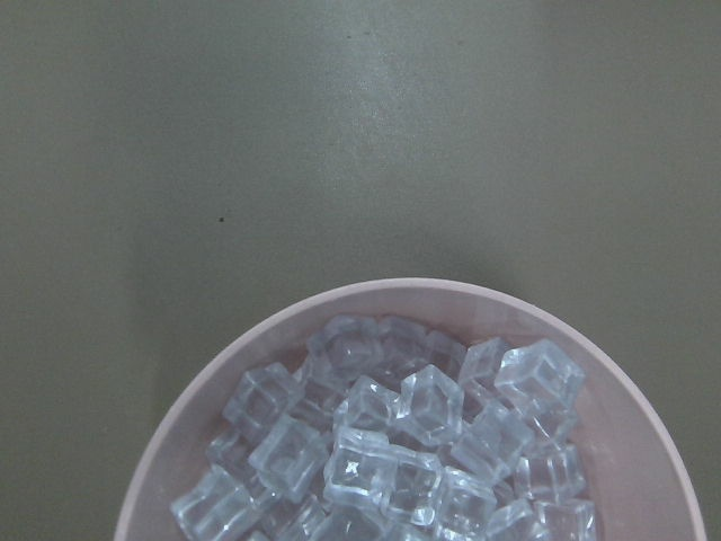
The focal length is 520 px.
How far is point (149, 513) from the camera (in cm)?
17.8
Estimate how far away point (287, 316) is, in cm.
18.2
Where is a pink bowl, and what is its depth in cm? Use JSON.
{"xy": [642, 490], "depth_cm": 19.9}
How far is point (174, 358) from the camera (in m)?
0.273
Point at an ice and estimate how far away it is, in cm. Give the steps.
Location: (432, 399)
Opposite edges: (428, 445), (431, 365)
Size in the image = √((431 − 428)² + (445 − 365)²) = 80 px
Real size ≈ 3.3 cm
Depth = focal length × real size / size in the image = 520 × 3.3 / 80 = 21.4 cm
